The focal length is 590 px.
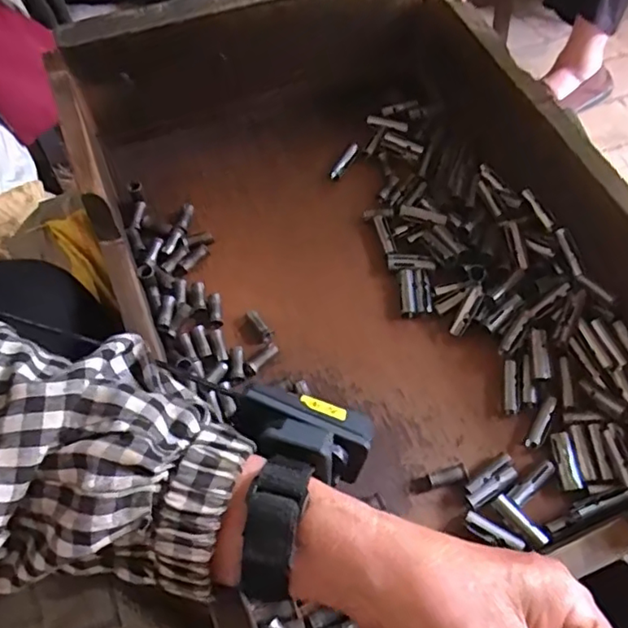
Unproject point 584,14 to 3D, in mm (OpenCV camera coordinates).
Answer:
(486, -539, 1056)

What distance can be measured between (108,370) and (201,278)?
159 millimetres

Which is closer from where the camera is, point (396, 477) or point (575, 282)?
point (396, 477)

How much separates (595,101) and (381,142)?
883mm

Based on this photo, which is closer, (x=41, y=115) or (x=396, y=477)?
(x=396, y=477)

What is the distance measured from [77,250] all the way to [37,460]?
0.26m

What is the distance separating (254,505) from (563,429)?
234 millimetres

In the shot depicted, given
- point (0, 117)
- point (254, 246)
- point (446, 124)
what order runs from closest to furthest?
point (254, 246) → point (446, 124) → point (0, 117)

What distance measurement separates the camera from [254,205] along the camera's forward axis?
49.1cm

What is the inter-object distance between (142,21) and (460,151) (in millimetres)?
272

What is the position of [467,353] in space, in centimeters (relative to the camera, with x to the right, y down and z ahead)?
(11.0, 2.8, 42.1)

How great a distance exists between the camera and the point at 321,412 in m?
0.30

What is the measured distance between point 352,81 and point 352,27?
61mm

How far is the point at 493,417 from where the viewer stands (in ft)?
1.31

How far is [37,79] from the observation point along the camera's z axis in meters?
0.79

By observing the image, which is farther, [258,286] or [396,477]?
[258,286]

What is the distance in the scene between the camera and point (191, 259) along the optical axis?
0.45 m

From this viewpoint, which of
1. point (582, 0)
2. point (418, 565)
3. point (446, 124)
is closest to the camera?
point (418, 565)

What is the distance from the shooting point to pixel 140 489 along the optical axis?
0.824ft

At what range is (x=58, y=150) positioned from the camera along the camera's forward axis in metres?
0.94

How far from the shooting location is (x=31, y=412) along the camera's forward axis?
0.830 ft

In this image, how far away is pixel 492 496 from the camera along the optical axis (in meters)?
0.37

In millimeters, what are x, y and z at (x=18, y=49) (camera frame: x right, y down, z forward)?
(-381, -341, 760)
